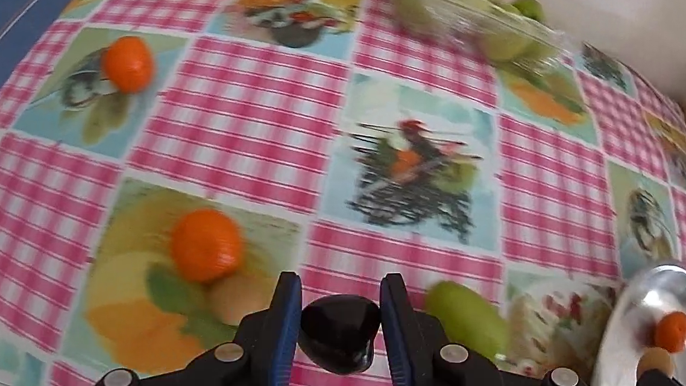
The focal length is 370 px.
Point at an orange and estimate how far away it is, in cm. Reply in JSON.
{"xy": [207, 238], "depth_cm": 16.6}
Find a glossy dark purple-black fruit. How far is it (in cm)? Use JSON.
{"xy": [337, 325], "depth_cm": 11.2}
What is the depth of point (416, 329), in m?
0.084
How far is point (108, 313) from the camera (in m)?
0.165
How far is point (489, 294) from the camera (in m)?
0.206
